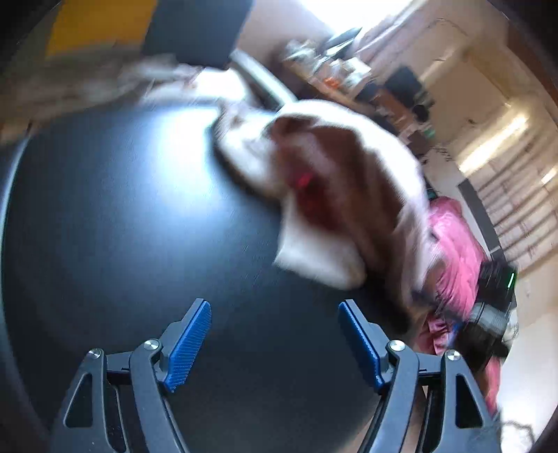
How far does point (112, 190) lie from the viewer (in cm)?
16.8

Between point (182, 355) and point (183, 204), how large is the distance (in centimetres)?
16.4

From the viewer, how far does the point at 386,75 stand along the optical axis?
135.0 cm

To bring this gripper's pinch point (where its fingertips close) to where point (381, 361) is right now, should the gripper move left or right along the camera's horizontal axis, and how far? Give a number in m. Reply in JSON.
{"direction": "right", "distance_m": 0.042}

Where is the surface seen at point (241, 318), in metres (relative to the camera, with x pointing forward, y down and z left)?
(0.182, 0.068, 0.029)

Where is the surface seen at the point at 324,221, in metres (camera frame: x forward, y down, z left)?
(0.283, -0.028, -0.068)

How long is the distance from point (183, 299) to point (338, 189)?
0.737 ft

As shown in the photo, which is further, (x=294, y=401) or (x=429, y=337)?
(x=429, y=337)

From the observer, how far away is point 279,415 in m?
0.149

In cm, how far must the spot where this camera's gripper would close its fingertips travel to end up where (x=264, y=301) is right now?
7.3

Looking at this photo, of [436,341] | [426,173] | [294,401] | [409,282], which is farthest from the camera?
[426,173]

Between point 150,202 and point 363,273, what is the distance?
0.923 feet

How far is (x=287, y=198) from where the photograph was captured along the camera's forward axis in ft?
0.892

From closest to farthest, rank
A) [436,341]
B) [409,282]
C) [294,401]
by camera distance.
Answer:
[294,401], [409,282], [436,341]

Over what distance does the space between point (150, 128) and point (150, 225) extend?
5.98 inches

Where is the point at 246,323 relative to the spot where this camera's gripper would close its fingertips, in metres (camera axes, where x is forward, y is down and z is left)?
(0.051, 0.037, 0.024)

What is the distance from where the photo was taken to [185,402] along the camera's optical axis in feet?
0.404

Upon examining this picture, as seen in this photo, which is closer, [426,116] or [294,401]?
[294,401]

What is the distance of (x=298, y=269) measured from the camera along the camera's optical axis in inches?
9.26

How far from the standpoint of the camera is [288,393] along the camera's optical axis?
163 millimetres

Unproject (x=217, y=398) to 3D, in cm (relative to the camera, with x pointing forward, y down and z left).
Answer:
(13.7, 12.7, 4.6)

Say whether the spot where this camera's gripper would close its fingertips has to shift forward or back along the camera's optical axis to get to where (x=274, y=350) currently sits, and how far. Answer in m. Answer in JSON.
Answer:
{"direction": "forward", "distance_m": 0.049}

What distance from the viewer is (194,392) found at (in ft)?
0.429

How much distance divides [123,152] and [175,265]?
0.509 feet

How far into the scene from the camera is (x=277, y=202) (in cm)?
26.8

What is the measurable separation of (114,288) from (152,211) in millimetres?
83

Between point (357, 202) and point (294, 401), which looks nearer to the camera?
point (294, 401)
